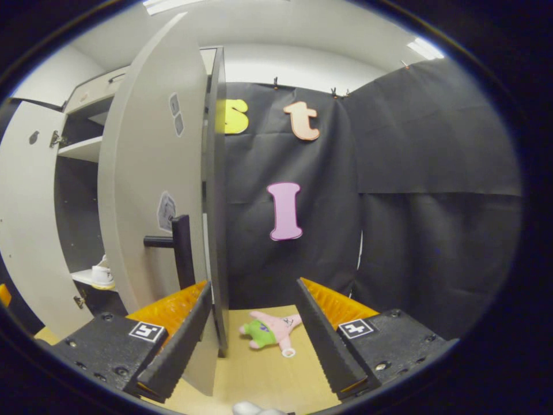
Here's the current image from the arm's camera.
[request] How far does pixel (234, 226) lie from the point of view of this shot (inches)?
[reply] 36.2 in
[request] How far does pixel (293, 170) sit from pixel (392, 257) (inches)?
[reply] 29.0 in
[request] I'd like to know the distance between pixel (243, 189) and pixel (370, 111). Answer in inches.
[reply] 34.5 in
